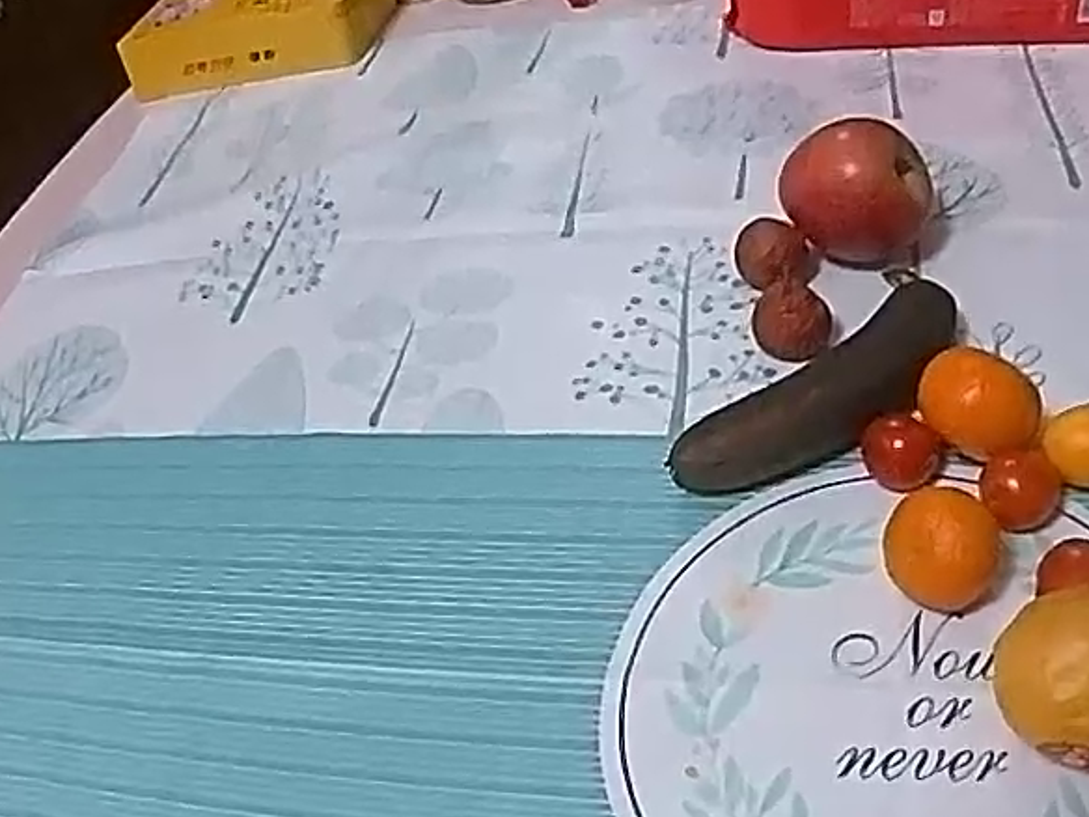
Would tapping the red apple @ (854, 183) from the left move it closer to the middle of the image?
No

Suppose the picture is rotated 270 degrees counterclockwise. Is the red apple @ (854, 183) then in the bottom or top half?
Bottom

